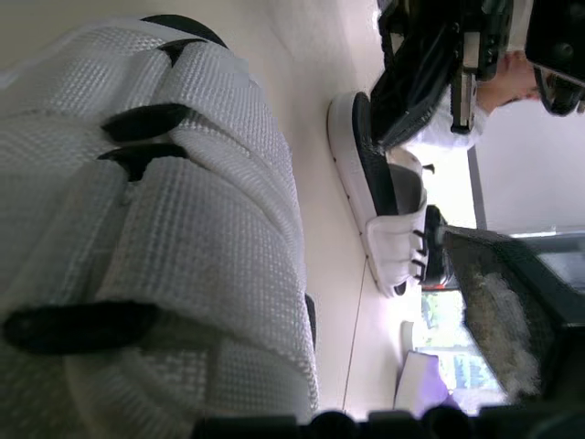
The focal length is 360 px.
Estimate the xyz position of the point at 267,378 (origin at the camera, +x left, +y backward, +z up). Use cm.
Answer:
(0.5, -6.8, -3.0)

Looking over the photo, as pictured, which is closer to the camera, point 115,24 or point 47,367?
point 47,367

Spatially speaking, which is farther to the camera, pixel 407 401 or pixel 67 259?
pixel 407 401

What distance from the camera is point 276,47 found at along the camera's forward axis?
0.23 meters

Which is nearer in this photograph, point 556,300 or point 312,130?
point 556,300

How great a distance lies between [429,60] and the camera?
16.1cm

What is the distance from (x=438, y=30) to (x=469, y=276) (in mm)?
123

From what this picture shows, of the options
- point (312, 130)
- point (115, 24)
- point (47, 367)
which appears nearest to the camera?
point (47, 367)

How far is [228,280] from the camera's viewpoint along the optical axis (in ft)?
0.23

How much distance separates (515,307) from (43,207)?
96 millimetres

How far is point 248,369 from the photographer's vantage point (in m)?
0.07

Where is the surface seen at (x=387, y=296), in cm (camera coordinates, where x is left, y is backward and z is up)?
(-11.2, -43.3, -9.3)

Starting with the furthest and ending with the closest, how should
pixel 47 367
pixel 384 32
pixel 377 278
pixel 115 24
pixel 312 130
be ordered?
pixel 377 278, pixel 312 130, pixel 384 32, pixel 115 24, pixel 47 367

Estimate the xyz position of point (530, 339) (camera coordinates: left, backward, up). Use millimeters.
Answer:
(-46, -68, -23)

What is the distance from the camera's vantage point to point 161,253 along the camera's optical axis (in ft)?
0.22

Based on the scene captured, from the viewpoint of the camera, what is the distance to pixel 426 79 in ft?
0.54

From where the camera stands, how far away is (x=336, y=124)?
11.43 inches

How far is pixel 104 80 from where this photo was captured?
7.1 cm

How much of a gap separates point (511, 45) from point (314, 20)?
181mm

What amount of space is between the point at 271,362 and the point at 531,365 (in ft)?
0.17

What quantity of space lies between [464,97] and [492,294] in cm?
13.8

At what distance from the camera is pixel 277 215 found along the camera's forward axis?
0.254ft

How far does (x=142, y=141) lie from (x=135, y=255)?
0.02m
